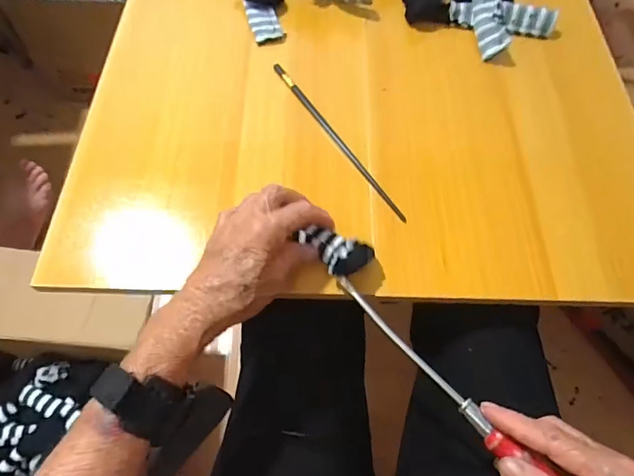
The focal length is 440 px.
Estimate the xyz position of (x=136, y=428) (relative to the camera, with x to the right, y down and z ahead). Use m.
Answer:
(-0.111, 0.117, 0.268)

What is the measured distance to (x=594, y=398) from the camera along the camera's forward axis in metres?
0.820

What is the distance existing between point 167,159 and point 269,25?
0.704 feet

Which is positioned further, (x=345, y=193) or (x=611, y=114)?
(x=611, y=114)

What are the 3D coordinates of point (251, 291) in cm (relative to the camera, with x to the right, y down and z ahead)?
(-4.7, 3.9, 31.7)

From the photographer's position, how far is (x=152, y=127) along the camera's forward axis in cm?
45.5

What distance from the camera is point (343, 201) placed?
422 millimetres

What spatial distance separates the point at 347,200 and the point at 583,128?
26.9cm

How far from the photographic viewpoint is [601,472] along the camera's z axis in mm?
258

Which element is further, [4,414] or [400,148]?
[4,414]

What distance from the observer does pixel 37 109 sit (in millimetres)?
1151

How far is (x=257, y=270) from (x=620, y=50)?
4.697 ft

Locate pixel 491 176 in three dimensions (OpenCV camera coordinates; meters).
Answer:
(0.176, -0.062, 0.440)

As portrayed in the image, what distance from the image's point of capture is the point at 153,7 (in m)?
0.548

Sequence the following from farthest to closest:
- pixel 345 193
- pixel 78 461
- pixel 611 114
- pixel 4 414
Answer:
pixel 4 414 → pixel 611 114 → pixel 345 193 → pixel 78 461

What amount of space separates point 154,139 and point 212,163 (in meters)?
0.068

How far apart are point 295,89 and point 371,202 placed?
16.3 centimetres

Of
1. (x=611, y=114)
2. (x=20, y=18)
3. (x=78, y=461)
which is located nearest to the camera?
(x=78, y=461)

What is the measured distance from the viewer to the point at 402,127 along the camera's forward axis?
0.471 meters

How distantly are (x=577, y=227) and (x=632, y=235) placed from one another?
48 millimetres

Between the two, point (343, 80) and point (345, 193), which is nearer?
point (345, 193)

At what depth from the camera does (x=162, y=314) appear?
0.305 metres

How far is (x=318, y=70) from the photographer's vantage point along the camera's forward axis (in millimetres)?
502
